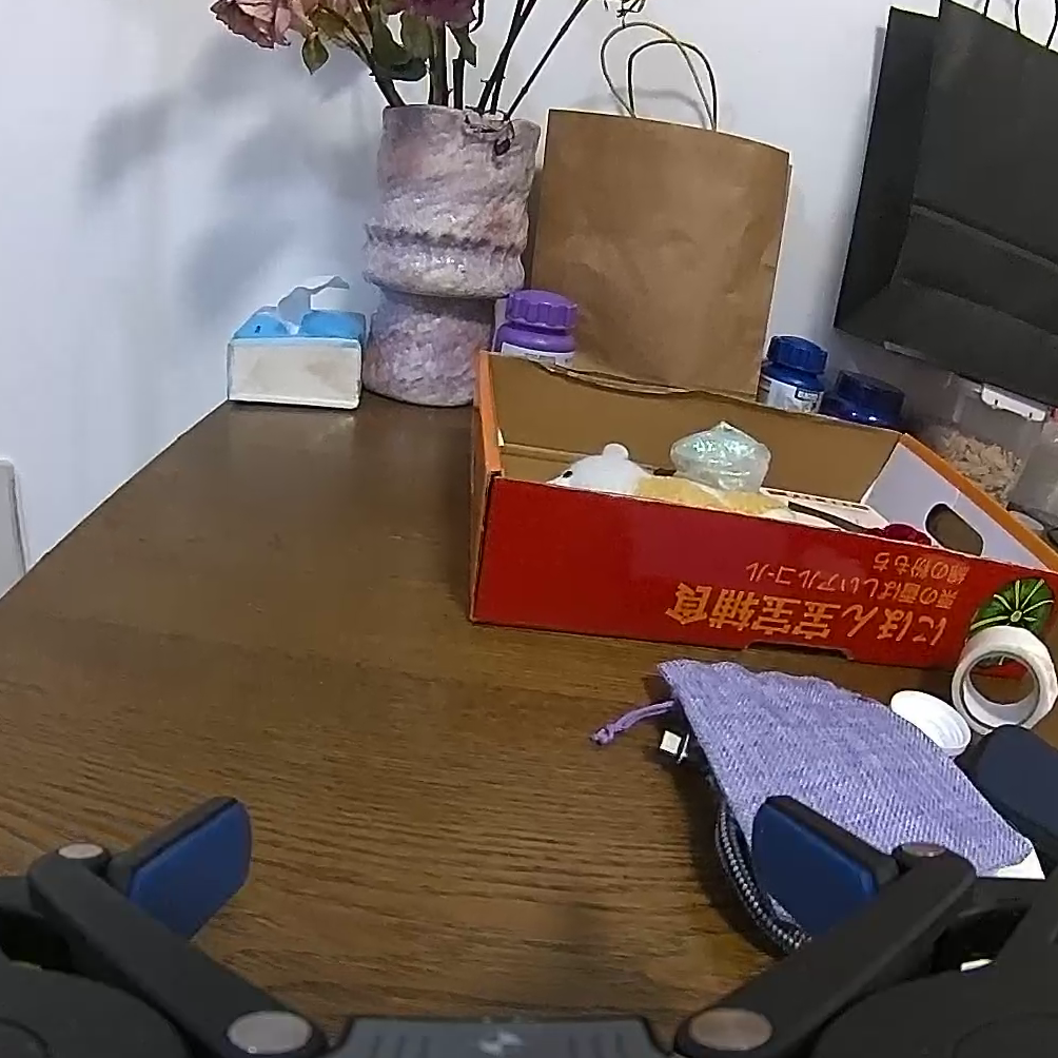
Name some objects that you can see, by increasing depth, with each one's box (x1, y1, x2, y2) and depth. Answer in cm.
- purple drawstring pouch: [659, 660, 1033, 875]; 25.5 cm
- marbled ceramic vase: [364, 105, 541, 406]; 53.2 cm
- blue tissue pack: [229, 277, 368, 409]; 55.2 cm
- purple bottle: [494, 289, 579, 366]; 56.7 cm
- brown paper bag: [528, 110, 790, 397]; 57.1 cm

